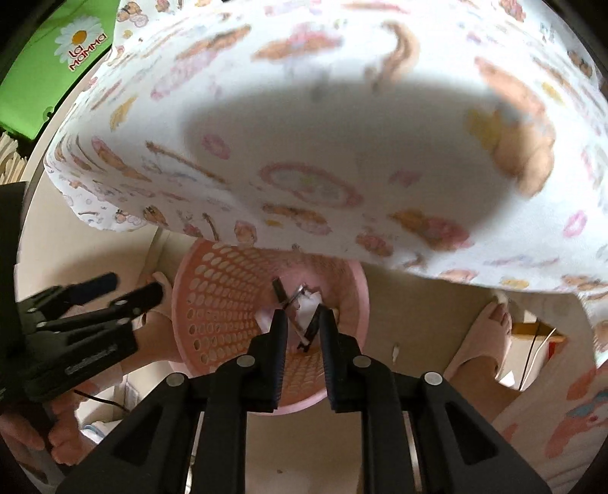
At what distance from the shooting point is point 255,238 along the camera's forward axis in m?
0.187

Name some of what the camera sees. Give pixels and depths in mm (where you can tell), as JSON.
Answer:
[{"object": "white paper", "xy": [308, 308], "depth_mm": 434}, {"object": "basket", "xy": [220, 296], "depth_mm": 349}, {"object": "green bag", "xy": [46, 68]}]

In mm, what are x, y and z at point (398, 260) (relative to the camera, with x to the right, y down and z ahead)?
(55, 3, 128)

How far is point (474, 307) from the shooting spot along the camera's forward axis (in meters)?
0.374

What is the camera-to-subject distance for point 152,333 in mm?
386

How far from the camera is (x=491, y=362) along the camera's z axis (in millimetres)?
273

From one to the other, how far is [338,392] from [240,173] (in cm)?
8.1

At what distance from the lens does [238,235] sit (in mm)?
192

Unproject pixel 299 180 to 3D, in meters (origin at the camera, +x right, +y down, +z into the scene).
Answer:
(-0.001, -0.023, 0.068)

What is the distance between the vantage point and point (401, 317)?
0.401m

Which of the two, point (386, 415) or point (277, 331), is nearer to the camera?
point (386, 415)

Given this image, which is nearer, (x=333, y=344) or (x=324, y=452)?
(x=333, y=344)

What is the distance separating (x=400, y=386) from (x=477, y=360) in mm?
381

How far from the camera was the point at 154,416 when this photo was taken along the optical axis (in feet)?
0.161

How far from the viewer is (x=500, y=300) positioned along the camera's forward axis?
1.188ft

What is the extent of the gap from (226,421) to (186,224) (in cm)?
18.6

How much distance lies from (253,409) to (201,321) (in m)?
0.273

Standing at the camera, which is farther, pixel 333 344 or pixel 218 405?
pixel 333 344
